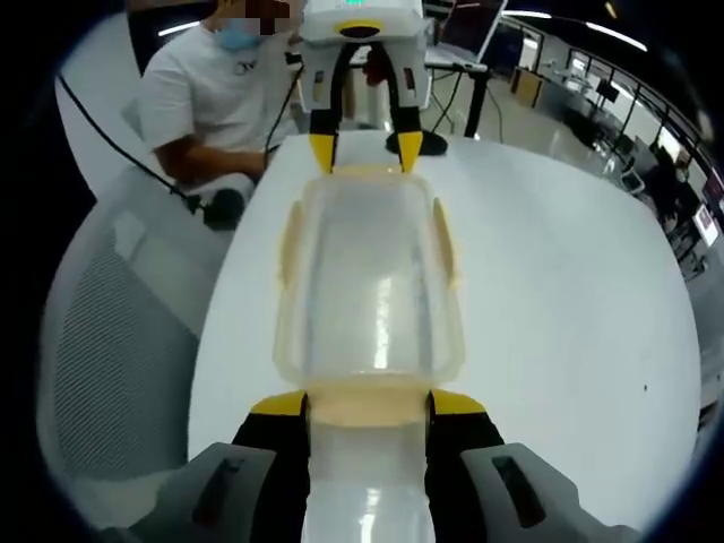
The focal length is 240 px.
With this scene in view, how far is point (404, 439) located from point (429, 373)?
0.193 feet

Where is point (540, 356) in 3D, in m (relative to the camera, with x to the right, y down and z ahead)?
(0.173, 0.077, 0.184)

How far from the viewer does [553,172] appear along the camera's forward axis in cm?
34.9

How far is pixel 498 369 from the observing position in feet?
0.600

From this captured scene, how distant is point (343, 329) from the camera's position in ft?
0.590

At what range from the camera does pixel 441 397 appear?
3.79 inches

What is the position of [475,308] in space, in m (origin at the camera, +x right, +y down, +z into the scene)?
(0.105, 0.028, 0.214)

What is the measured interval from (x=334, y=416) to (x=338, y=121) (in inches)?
8.51

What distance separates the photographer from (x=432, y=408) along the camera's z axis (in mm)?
89

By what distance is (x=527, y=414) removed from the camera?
0.158 meters

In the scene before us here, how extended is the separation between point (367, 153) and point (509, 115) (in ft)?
10.821

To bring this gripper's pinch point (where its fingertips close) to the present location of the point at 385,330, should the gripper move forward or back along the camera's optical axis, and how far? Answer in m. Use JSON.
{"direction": "forward", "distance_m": 0.051}

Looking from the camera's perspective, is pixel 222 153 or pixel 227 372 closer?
pixel 227 372

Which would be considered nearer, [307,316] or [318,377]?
[318,377]

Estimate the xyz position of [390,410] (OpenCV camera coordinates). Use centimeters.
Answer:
(1.2, 6.6, 10.8)

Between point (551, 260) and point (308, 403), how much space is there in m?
0.309

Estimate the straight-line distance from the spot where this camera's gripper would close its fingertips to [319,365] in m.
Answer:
0.063

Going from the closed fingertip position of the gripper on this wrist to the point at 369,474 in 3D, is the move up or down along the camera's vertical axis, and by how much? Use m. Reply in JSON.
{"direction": "down", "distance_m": 0.100}

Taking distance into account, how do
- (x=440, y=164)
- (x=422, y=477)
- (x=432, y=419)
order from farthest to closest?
(x=440, y=164)
(x=422, y=477)
(x=432, y=419)

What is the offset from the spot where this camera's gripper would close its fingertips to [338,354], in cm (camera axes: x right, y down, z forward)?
(-3.2, 0.0, 4.3)

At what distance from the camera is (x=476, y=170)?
1.073 ft

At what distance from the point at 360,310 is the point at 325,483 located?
0.152 metres

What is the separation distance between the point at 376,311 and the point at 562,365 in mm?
208

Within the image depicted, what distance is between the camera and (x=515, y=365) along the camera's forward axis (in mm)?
183

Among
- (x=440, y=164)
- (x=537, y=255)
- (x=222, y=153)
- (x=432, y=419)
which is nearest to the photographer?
(x=432, y=419)

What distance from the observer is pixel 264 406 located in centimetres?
8.5

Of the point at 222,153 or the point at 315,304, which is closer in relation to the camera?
the point at 315,304
